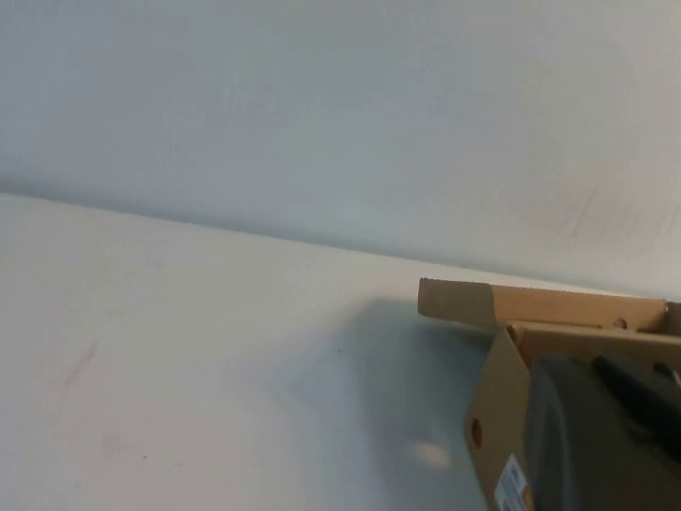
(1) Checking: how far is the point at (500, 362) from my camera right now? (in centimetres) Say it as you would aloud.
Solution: fifty-four centimetres
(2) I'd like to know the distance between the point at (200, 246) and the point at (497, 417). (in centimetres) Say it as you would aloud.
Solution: forty-four centimetres
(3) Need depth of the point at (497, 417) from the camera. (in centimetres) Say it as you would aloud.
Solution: fifty-four centimetres
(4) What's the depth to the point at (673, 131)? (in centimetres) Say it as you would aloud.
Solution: eighty-one centimetres
